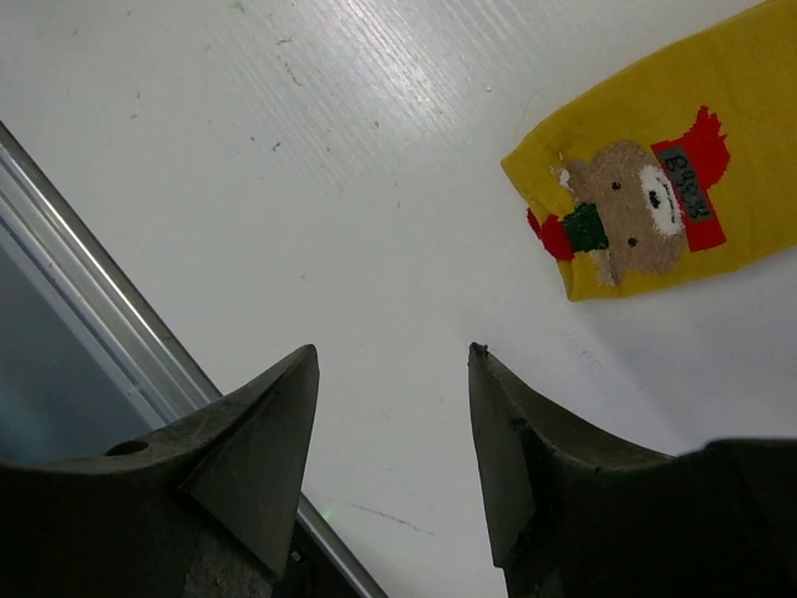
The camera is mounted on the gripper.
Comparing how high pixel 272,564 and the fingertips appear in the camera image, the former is lower.
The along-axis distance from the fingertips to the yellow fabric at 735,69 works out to 7.9 centimetres.
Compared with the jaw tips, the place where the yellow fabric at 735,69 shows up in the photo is higher.
